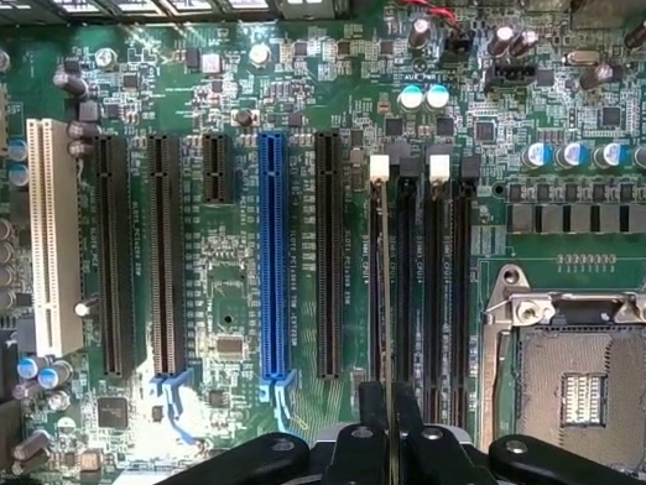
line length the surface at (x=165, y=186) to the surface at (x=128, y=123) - 3.1 cm
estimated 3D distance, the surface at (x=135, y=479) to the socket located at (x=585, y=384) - 17.8 cm
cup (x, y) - No cup in this image
